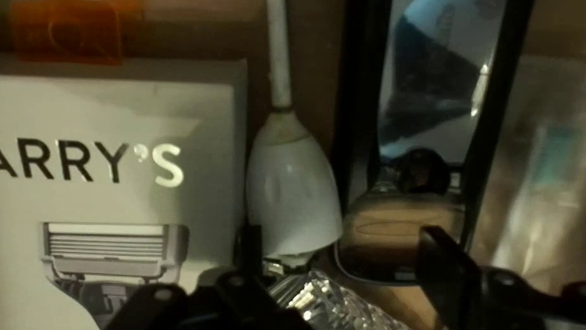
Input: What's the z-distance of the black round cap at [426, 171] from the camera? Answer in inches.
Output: 6.9 inches
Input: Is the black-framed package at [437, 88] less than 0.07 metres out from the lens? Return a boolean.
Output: false
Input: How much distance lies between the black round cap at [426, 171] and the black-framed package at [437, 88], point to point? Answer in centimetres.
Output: 3.1 centimetres
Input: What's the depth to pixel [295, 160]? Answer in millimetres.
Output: 164 millimetres
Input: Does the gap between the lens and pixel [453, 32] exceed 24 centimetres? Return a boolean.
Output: false
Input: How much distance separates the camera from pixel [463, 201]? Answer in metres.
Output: 0.183 metres
